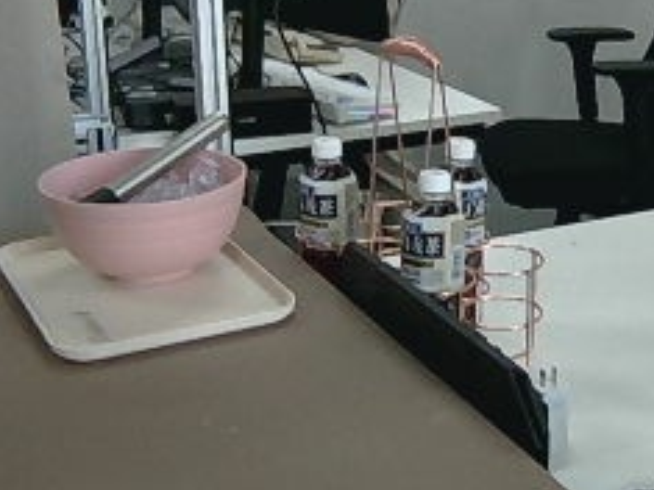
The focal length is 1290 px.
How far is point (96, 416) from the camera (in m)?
0.992
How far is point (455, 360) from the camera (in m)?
1.042
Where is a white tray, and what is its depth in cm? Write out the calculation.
Location: (87, 315)
Edges: (20, 298), (292, 302)
Size in the image = sqrt((292 - 20)^2 + (302 - 298)^2) = 272 px
True size: about 25.4 cm
Distance = focal length * true size / size in the image = 1290 * 25.4 / 272 = 120.5 cm
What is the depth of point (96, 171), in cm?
131.6
